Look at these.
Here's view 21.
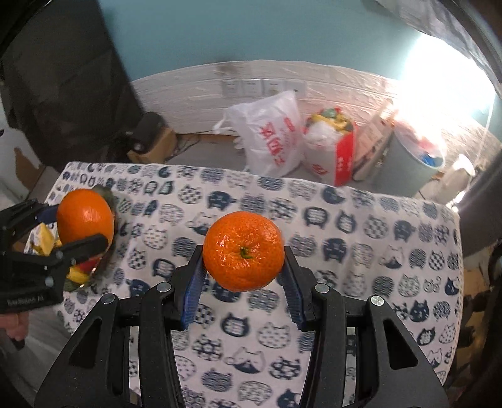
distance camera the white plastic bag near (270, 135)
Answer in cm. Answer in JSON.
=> {"answer_cm": 65.7}
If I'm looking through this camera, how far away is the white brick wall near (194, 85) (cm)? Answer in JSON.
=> {"answer_cm": 72.1}
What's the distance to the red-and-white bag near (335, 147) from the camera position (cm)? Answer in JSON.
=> {"answer_cm": 52.2}
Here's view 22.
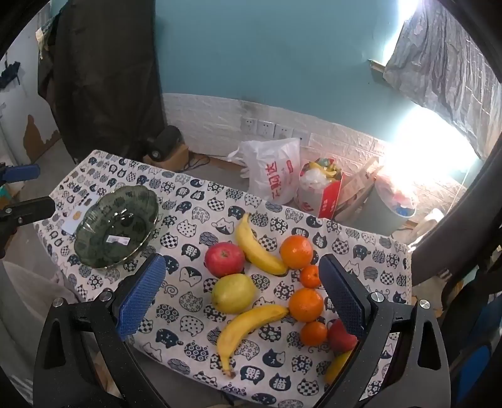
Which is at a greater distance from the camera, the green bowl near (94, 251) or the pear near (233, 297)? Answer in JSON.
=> {"answer": "green bowl"}
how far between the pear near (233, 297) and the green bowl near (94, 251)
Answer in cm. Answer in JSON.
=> {"answer_cm": 36.1}
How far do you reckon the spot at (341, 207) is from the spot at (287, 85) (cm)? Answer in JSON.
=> {"answer_cm": 60.6}
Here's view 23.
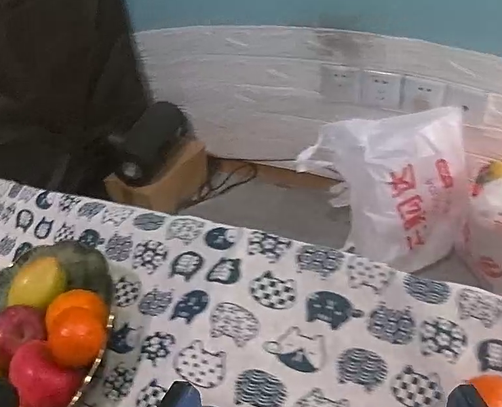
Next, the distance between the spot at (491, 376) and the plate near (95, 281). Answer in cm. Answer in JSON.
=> {"answer_cm": 37.1}
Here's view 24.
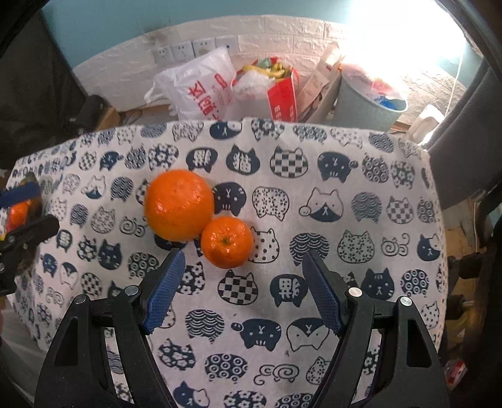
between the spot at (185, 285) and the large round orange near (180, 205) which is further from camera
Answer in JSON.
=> {"answer": "spot at (185, 285)"}
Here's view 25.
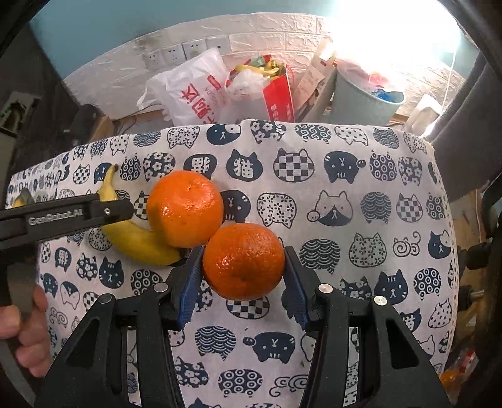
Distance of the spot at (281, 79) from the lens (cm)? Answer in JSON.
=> {"answer_cm": 44.7}
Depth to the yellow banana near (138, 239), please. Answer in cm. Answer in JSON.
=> {"answer_cm": 16.4}
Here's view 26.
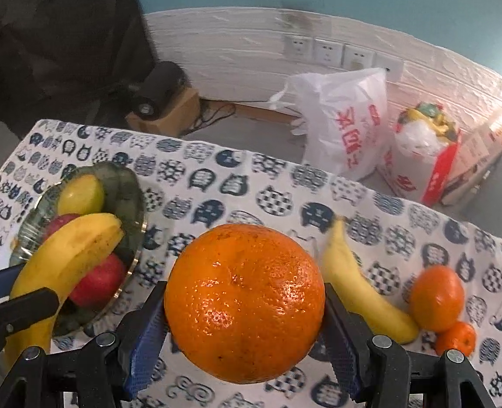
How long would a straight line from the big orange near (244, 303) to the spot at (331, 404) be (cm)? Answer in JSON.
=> {"answer_cm": 21.9}
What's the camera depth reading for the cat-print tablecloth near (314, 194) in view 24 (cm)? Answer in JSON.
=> {"answer_cm": 19.8}
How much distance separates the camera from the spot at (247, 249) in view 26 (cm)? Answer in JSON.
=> {"answer_cm": 9.3}
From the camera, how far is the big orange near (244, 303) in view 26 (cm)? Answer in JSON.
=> {"answer_cm": 8.1}
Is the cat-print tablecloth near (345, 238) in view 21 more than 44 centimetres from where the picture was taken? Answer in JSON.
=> {"answer": false}
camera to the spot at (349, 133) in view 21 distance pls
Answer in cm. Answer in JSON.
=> {"answer_cm": 52.3}
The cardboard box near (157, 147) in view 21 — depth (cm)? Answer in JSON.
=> {"answer_cm": 88.7}
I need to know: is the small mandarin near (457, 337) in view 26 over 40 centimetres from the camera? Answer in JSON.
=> {"answer": false}
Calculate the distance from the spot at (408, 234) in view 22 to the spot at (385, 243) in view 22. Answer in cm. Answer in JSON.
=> {"answer_cm": 75.9}
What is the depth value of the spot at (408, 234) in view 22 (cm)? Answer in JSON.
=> {"answer_cm": 81.6}
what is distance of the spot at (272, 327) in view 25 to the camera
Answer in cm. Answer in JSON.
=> {"answer_cm": 14.8}
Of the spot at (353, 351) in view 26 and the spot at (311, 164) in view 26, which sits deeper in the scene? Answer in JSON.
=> {"answer": "spot at (311, 164) in view 26"}
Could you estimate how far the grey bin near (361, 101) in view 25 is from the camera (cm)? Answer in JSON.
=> {"answer_cm": 41.3}
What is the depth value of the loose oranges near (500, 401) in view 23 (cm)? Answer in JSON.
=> {"answer_cm": 20.8}
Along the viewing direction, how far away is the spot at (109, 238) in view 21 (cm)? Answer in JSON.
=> {"answer_cm": 14.2}
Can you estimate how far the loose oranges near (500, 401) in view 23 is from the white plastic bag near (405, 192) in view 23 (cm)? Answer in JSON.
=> {"answer_cm": 53.2}
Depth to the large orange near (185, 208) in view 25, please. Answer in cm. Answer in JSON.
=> {"answer_cm": 14.4}
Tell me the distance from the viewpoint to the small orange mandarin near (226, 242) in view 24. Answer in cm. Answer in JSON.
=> {"answer_cm": 15.4}
